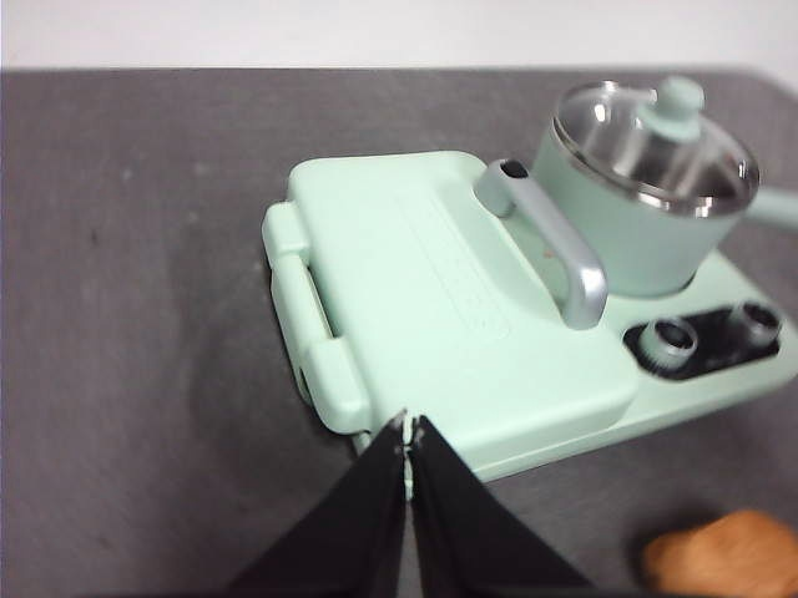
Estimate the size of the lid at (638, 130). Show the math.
Actual size ≈ 15.4 cm
Opposite edges: (561, 100), (758, 177)
Apparent size = √((758 - 561)² + (177 - 100)²) = 212 px
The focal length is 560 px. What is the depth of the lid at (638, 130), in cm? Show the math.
Distance from the camera = focal length × actual size / apparent size = 560 × 15.4 / 212 = 40.7 cm
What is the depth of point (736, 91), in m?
0.900
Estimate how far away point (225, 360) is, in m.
0.401
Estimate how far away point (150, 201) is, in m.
0.500
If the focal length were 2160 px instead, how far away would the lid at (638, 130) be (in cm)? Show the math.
Distance from the camera = focal length × actual size / apparent size = 2160 × 15.4 / 212 = 156.9 cm
